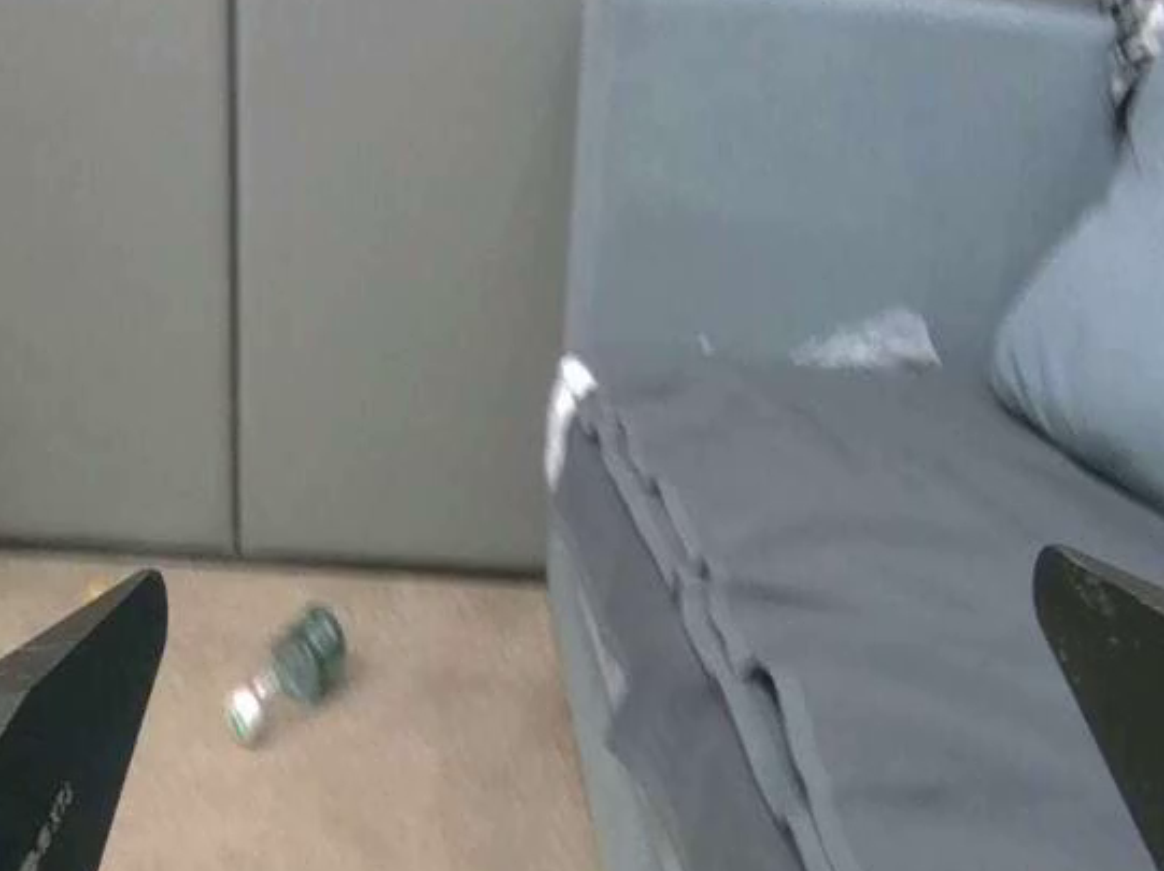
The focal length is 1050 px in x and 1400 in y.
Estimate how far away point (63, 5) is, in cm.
111.5
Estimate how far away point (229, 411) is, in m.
1.305
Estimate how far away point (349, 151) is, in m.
1.191
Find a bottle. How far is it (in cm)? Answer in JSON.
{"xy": [308, 661], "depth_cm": 112.2}
